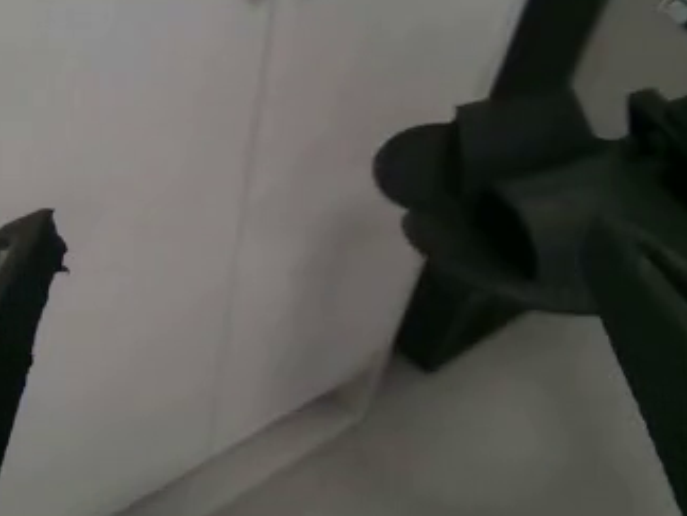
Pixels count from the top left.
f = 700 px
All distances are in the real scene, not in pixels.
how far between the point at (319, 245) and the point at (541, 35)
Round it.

~20 centimeters

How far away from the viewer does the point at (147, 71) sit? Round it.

~25 centimeters

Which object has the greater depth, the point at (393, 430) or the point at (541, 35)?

The point at (393, 430)

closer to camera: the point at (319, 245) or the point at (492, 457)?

The point at (319, 245)

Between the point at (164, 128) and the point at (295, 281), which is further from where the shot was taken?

The point at (295, 281)

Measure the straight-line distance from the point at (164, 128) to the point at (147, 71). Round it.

~3 centimeters

